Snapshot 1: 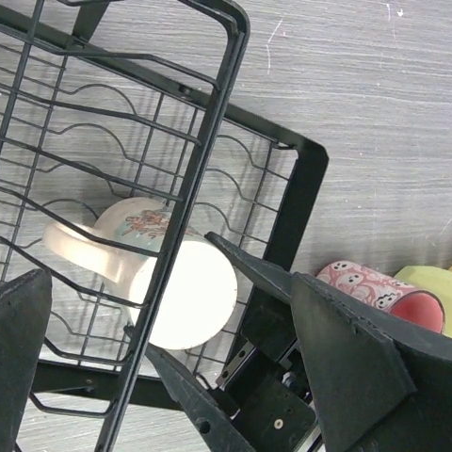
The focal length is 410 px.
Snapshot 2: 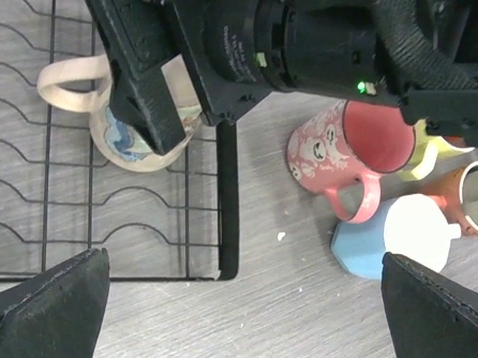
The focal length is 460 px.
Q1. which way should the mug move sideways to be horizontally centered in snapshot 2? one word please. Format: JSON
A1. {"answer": "left"}

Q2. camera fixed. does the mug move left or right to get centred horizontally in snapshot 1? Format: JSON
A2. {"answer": "left"}

